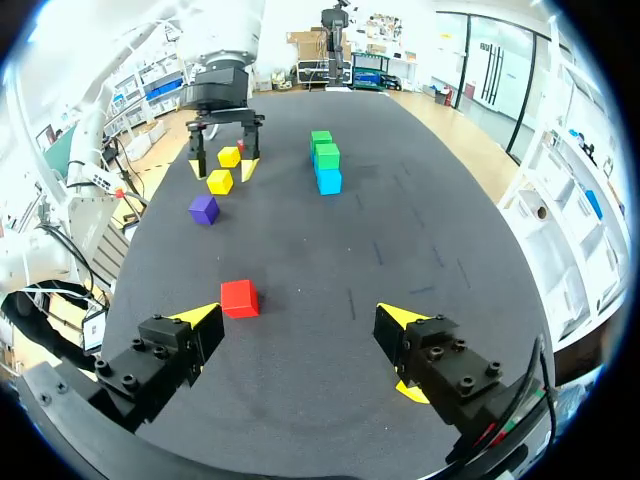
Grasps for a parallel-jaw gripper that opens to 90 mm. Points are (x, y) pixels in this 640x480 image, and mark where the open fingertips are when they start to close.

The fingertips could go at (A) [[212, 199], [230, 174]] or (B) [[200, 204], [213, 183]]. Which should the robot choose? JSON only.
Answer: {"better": "A", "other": "finger_hits_object"}

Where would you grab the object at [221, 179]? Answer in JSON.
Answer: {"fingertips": [[207, 189], [233, 189]]}

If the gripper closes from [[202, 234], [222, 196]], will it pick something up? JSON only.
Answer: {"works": true}

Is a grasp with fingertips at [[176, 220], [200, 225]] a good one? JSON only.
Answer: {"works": false, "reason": "finger_hits_object"}

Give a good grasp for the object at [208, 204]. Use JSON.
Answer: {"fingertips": [[189, 220], [223, 205]]}

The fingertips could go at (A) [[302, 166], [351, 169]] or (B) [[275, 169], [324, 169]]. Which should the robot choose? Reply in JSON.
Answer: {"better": "A", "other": "finger_hits_object"}

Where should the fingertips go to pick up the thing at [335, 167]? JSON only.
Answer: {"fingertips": [[310, 170], [345, 168]]}

